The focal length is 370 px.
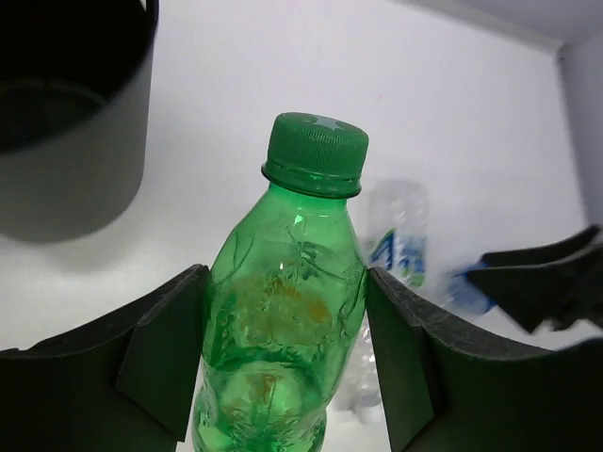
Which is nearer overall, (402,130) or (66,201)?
(66,201)

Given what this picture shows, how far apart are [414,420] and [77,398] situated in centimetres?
7.0

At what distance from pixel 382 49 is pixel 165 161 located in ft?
1.24

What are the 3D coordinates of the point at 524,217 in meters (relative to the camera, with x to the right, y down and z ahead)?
(0.376, -0.023, 0.625)

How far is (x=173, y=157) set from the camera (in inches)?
16.55

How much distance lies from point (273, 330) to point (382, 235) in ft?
1.21

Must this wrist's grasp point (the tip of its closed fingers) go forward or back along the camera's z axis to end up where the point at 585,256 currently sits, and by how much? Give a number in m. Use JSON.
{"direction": "forward", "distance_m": 0.154}

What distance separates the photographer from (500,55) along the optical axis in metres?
0.68

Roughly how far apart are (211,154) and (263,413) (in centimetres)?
36.0

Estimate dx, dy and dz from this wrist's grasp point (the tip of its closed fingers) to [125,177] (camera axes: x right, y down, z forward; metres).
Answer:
(-0.140, -0.060, 0.150)

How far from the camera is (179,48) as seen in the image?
0.44 metres

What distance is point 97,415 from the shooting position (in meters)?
0.07

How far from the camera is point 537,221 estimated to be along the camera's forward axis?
2.086 feet

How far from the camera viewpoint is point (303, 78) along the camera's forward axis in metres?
0.50

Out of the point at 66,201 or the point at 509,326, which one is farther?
the point at 509,326

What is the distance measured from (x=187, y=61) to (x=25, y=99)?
17.7 cm

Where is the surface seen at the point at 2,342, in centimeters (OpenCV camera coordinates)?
(-27.8, 10.2, 33.6)

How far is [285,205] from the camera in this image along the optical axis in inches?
4.57

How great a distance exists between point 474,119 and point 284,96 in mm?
341

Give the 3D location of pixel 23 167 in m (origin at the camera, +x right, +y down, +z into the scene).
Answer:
(-0.131, -0.030, 0.170)

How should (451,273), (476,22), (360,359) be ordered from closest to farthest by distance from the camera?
(360,359) → (451,273) → (476,22)

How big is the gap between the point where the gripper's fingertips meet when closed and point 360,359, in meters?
0.31

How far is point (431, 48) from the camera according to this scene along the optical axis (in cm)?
61.0

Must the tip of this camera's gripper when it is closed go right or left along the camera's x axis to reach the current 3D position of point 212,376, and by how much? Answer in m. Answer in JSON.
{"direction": "left", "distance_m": 0.027}

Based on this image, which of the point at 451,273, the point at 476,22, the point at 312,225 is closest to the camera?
the point at 312,225

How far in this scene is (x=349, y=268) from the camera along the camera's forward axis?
124 millimetres

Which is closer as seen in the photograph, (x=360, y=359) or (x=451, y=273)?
(x=360, y=359)
